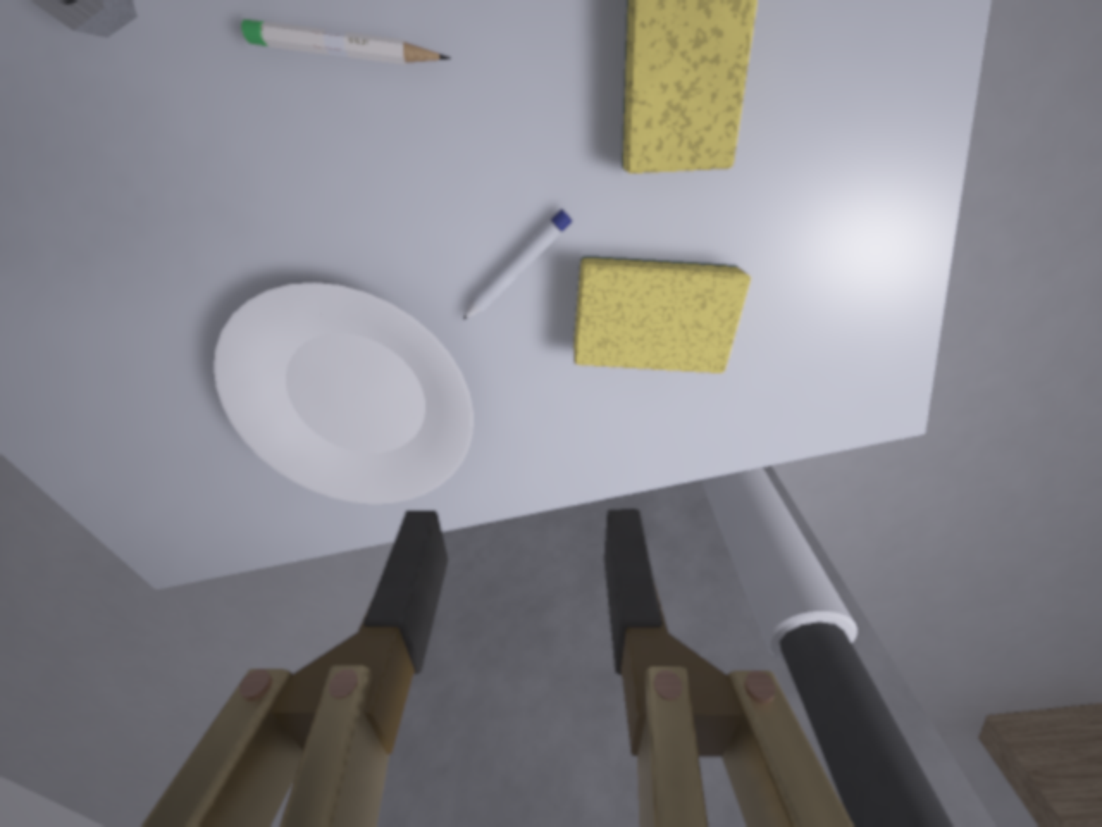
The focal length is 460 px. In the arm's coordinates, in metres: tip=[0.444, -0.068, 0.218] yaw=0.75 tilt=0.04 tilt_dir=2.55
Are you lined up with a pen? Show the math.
Pen: at (520, 262)
Spot straight below the gripper: (549, 285)
Offset right in the picture ≈ -0.018 m
Offset up in the picture ≈ 0.018 m
Picture right, in the arm's axes = (cos(yaw), sin(yaw)) = (cos(0.75), sin(0.75)) = (0.732, 0.682)
Picture up, in the arm's axes = (-sin(yaw), cos(yaw)) = (-0.682, 0.732)
Move = offset right * picture right + offset up * picture up = -0.018 * (0.732, 0.682) + 0.018 * (-0.682, 0.732) = (-0.025, 0.001) m
Target = tip + move = (0.444, -0.068) + (-0.025, 0.001) = (0.419, -0.067) m
Length of the move = sqrt((-0.025)^2 + 0.001^2) = 0.025 m
Lined up (within 0.02 m)? 0.025 >= 0.02, so no
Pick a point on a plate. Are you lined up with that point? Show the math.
Plate: at (343, 393)
Spot straight below the gripper: (549, 285)
Offset right in the picture ≈ -0.161 m
Offset up in the picture ≈ -0.080 m
Picture right, in the arm's axes = (cos(yaw), sin(yaw)) = (cos(0.75), sin(0.75)) = (0.732, 0.682)
Picture up, in the arm's axes = (-sin(yaw), cos(yaw)) = (-0.682, 0.732)
Move = offset right * picture right + offset up * picture up = -0.161 * (0.732, 0.682) + (-0.080) * (-0.682, 0.732) = (-0.063, -0.168) m
Target = tip + move = (0.444, -0.068) + (-0.063, -0.168) = (0.381, -0.236) m
Length of the move = sqrt((-0.063)^2 + (-0.168)^2) = 0.179 m
Lined up (within 0.02 m)? 0.179 >= 0.02, so no
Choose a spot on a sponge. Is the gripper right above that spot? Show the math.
Sponge: at (658, 314)
Spot straight below the gripper: (549, 285)
Offset right in the picture ≈ 0.070 m
Offset up in the picture ≈ -0.012 m
Picture right, in the arm's axes = (cos(yaw), sin(yaw)) = (cos(0.75), sin(0.75)) = (0.732, 0.682)
Picture up, in the arm's axes = (-sin(yaw), cos(yaw)) = (-0.682, 0.732)
Move = offset right * picture right + offset up * picture up = 0.070 * (0.732, 0.682) + (-0.012) * (-0.682, 0.732) = (0.059, 0.039) m
Target = tip + move = (0.444, -0.068) + (0.059, 0.039) = (0.503, -0.029) m
Length of the move = sqrt(0.059^2 + 0.039^2) = 0.071 m
Lined up (within 0.02 m)? 0.071 >= 0.02, so no
